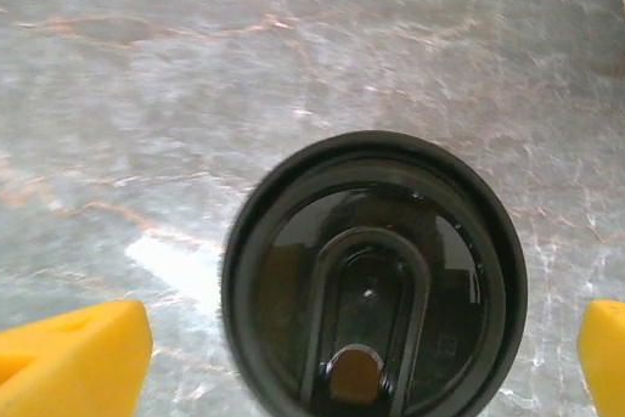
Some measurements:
To aim the arm at the lid at (375, 323), jog it 0.003 m to the right and 0.024 m down.
Measured along the approach axis, the fingertips are short of the lid at (375, 323) by 0.022 m.
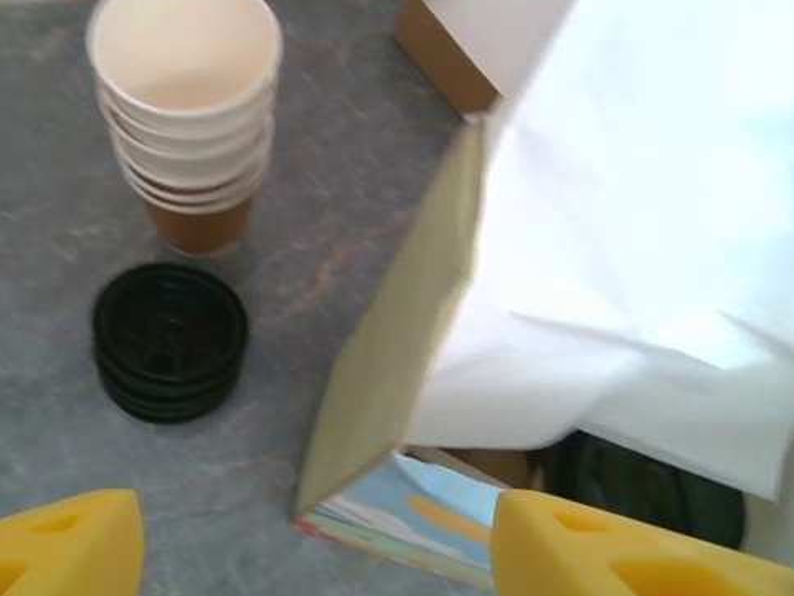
Measured along the approach axis, the fingertips are short of the loose black lids by 0.258 m.
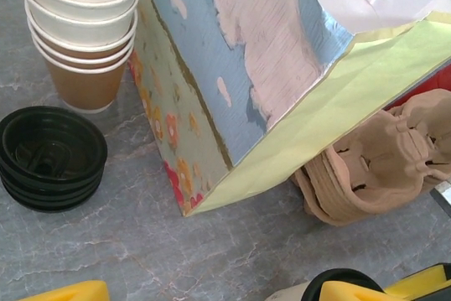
Measured along the approach axis, the fingertips are short of the paper bag at (282, 73) by 0.098 m.
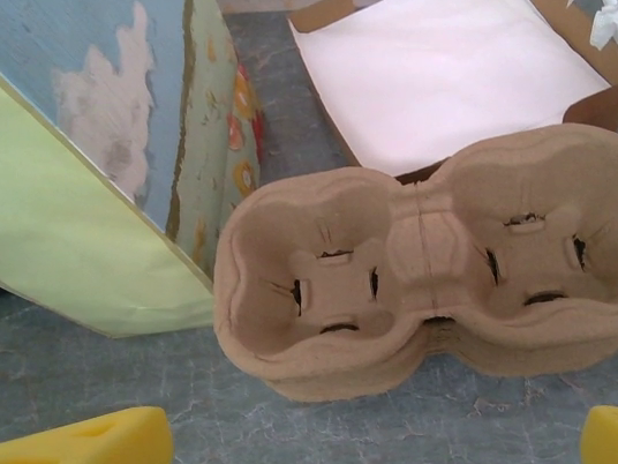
Measured along the approach axis, the fingertips are short of the carrier at (444, 274) by 0.110 m.
